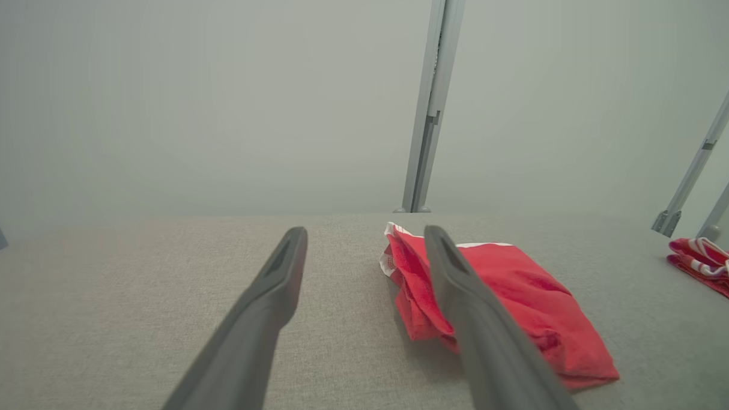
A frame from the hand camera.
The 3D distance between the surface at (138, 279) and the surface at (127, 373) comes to 11.4 centimeters.
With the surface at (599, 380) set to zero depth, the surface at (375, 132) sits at 49.7 centimeters.
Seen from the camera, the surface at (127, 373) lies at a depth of 19.7 centimeters.
